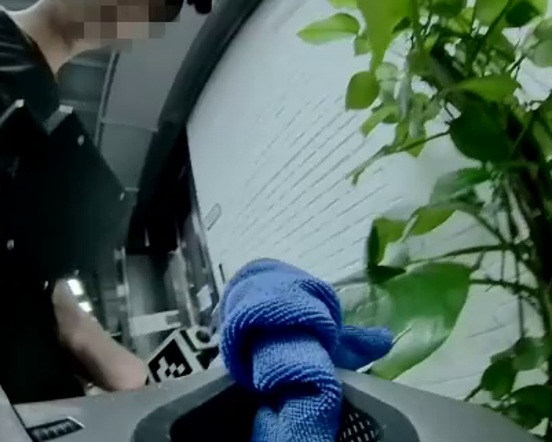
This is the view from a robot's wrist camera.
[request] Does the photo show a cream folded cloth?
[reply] Nope
